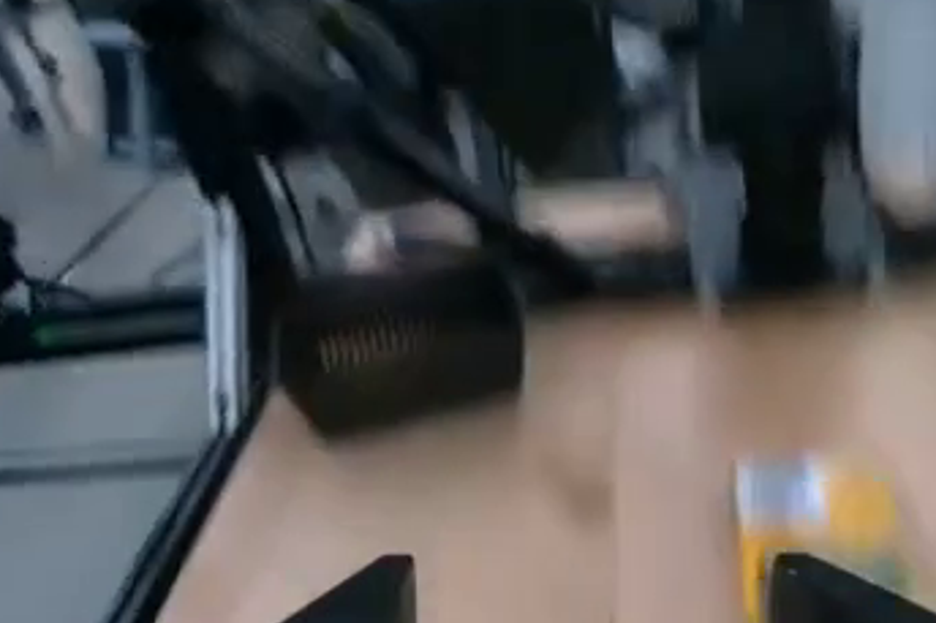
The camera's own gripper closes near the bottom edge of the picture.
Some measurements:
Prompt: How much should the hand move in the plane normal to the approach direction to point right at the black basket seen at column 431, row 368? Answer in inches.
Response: left: 2.5; down: 3.3

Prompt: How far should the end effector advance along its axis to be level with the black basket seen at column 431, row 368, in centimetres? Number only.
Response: 40.4

